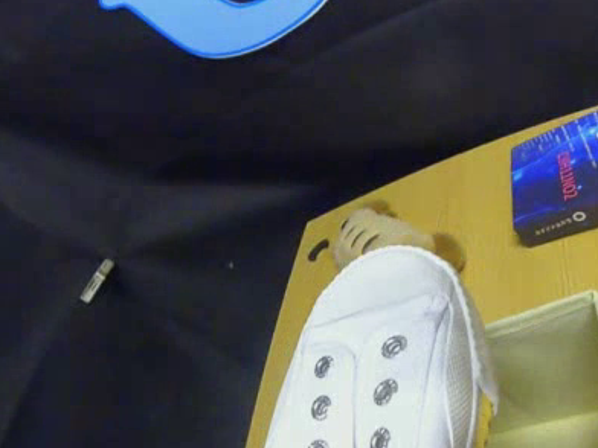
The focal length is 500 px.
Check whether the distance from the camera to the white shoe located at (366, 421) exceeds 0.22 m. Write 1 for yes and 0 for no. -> 0
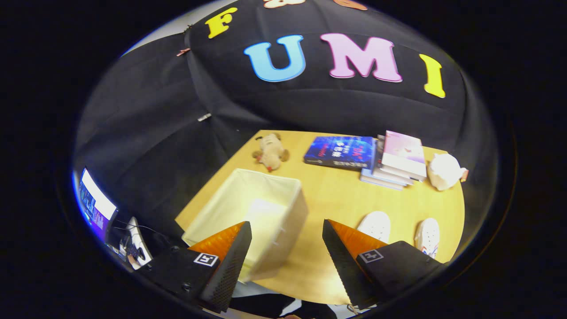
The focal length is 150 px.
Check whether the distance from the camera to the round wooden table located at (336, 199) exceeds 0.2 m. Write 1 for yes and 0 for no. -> 1
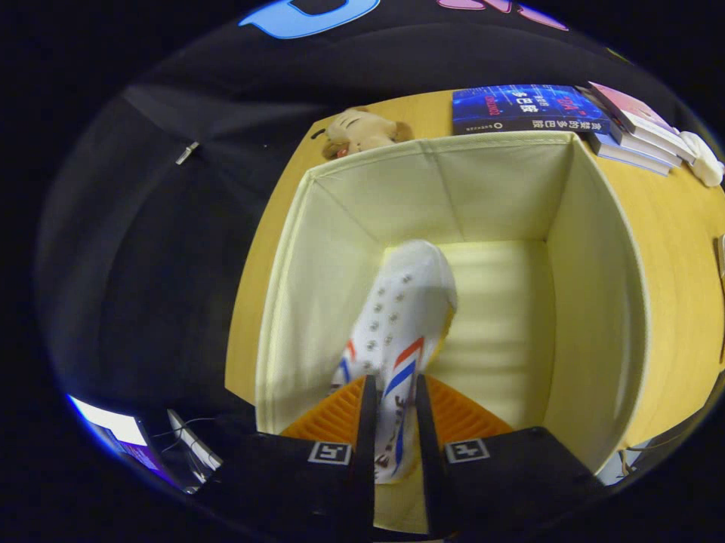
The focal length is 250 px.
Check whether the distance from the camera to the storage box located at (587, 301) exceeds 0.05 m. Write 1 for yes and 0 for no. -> 1
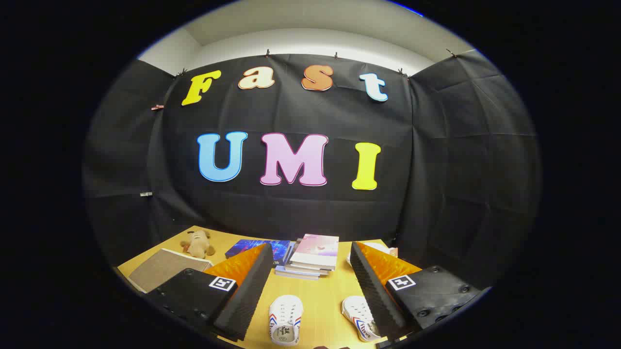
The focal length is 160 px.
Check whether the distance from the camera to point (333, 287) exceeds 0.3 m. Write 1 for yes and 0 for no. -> 1
